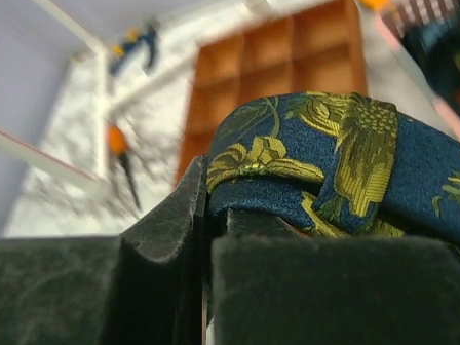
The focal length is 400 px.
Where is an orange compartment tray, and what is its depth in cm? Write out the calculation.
Location: (308, 50)
Edges: (188, 114), (361, 35)
Size in pixels = √((361 − 188)² + (114 − 35)²) = 190 px
Real size ≈ 27.3 cm
Depth = focal length × real size ÷ size in pixels = 400 × 27.3 ÷ 190 = 57.5 cm
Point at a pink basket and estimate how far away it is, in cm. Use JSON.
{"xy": [429, 1], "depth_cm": 45.7}
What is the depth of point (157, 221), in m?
0.086
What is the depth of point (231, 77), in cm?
60.5
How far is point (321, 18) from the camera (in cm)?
59.5
